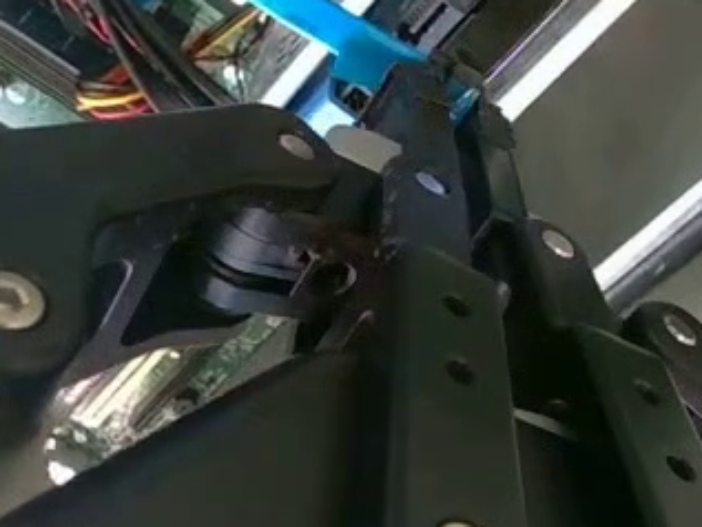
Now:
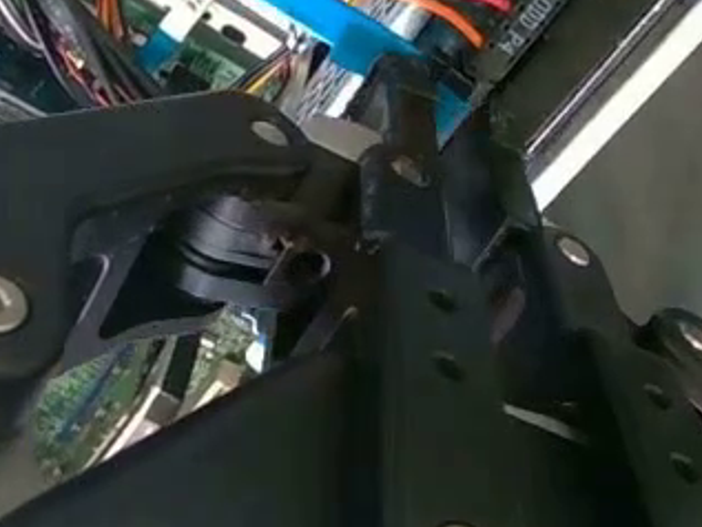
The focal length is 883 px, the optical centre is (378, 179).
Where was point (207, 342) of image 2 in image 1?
hidden
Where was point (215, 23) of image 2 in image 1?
out of view
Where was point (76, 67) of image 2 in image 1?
out of view
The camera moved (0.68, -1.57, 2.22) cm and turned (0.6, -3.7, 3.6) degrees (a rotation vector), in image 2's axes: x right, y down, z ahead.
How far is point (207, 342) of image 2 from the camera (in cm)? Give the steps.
Same point in image 1: hidden, so can't triangulate
Depth ≈ 37.0 cm
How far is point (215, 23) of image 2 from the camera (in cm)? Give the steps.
Same point in image 1: out of view, so can't triangulate
Depth ≈ 30.4 cm
